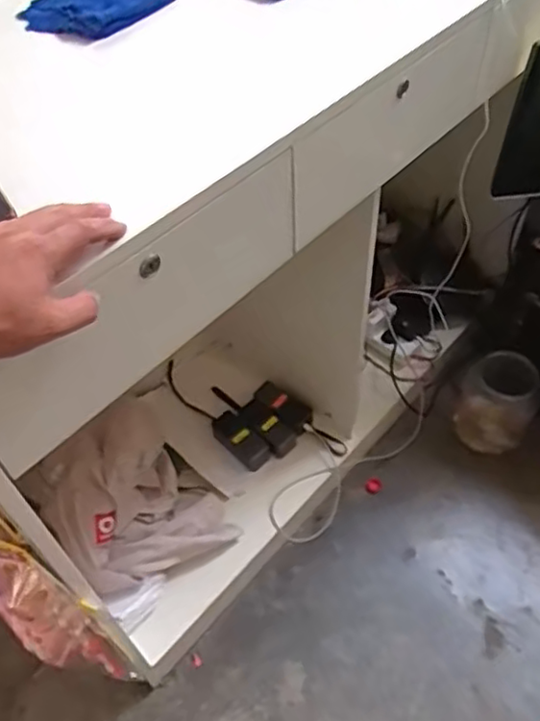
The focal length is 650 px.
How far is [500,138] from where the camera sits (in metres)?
1.062

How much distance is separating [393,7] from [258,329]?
0.842m

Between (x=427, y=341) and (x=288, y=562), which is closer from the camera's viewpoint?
(x=288, y=562)

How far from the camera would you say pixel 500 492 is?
1.431 meters

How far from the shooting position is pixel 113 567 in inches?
43.42

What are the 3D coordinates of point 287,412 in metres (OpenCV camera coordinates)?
(0.038, 0.111, 1.388)

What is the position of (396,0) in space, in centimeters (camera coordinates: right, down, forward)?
(16.6, -47.2, 82.8)

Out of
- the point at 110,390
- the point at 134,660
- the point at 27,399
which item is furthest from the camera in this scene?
the point at 134,660

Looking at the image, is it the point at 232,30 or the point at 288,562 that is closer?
the point at 232,30

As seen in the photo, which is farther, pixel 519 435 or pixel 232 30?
pixel 519 435

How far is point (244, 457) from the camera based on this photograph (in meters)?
1.374

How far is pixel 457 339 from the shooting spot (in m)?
1.571

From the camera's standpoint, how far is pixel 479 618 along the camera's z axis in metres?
1.264

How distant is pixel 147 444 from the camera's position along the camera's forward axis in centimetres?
113.6

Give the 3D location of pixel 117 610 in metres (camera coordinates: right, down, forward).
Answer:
(-0.261, 0.429, 1.132)

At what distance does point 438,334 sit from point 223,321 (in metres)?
0.530

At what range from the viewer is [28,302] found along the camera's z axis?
1.505ft

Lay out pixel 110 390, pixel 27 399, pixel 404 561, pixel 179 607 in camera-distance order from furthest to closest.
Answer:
pixel 404 561 > pixel 179 607 > pixel 110 390 > pixel 27 399

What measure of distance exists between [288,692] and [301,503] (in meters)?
0.337

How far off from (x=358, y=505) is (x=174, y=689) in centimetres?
51.5

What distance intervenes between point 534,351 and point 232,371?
66.7 cm

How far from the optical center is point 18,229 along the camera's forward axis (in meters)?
0.491

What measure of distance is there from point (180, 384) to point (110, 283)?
95.7 cm
